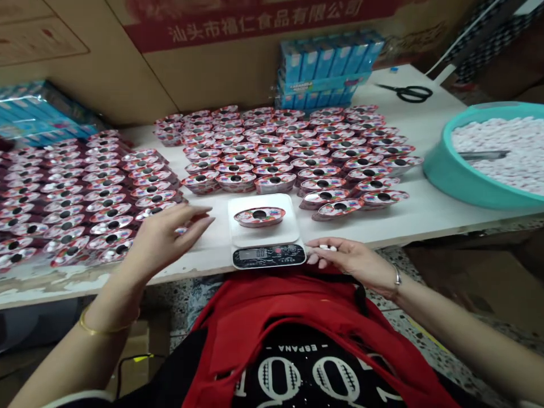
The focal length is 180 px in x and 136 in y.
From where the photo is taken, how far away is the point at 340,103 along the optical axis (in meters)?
0.538

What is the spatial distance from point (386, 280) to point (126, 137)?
79.2 centimetres

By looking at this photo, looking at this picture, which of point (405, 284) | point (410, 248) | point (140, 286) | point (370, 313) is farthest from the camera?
point (410, 248)

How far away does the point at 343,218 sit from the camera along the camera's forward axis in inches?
16.07

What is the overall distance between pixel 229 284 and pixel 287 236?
0.197m

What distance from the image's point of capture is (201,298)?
37.8cm

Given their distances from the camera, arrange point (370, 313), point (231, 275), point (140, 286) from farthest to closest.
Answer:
point (231, 275) > point (370, 313) > point (140, 286)

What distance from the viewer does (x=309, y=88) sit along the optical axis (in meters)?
0.456

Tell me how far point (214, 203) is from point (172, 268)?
20.4cm

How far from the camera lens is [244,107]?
0.557m

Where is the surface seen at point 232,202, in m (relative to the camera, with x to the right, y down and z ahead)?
(-0.091, -0.003, 0.393)

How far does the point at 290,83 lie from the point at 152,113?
421 millimetres

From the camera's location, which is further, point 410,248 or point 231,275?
point 410,248

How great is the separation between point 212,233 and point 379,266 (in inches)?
11.94

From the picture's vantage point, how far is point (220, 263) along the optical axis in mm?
362

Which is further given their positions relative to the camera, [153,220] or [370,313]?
[370,313]

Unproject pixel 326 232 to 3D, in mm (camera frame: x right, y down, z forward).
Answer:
(116, 83, 399)

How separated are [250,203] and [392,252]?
1011mm

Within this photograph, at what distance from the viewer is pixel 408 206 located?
1.450 feet

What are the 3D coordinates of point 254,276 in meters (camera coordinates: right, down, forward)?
(-0.042, 0.220, 0.403)

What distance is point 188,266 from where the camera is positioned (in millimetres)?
361

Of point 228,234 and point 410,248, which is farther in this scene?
point 410,248

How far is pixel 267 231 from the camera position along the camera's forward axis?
1.177 feet
